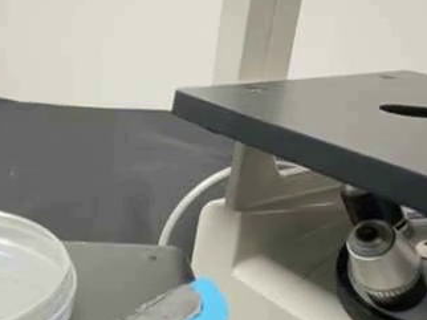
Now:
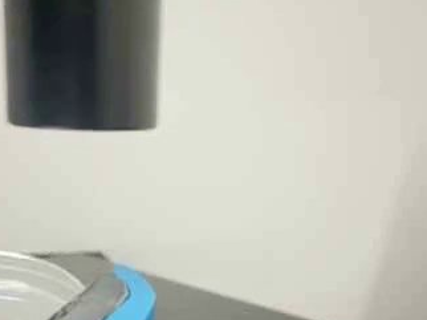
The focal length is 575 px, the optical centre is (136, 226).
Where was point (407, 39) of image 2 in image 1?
out of view
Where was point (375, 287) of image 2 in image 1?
out of view
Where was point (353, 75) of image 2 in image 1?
out of view
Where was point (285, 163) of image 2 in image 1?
out of view
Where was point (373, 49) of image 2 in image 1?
out of view
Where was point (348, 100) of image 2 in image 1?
out of view
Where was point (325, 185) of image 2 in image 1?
out of view
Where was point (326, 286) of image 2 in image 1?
out of view
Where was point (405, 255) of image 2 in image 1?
out of view
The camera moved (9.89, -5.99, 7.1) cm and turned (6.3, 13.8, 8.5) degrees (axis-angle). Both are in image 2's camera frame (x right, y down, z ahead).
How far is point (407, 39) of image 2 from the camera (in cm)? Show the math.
In image 1: out of view, so can't triangulate
Estimated depth: about 28.3 cm
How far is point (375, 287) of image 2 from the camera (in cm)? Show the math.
In image 1: out of view, so can't triangulate
Estimated depth: about 31.4 cm
